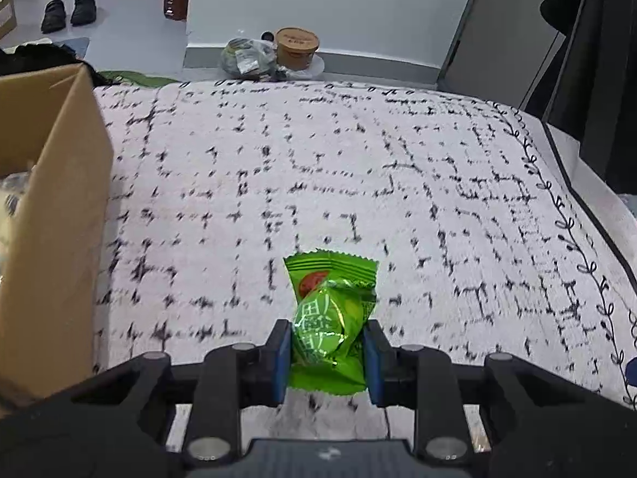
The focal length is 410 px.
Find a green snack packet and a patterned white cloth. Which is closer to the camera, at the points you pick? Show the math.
Green snack packet: at (333, 286), depth ~ 14.5 cm
Patterned white cloth: at (230, 177), depth ~ 29.0 cm
Depths: 14.5 < 29.0
Closer: green snack packet
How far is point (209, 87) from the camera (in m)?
0.357
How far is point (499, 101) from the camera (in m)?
1.112
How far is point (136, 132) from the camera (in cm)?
30.6
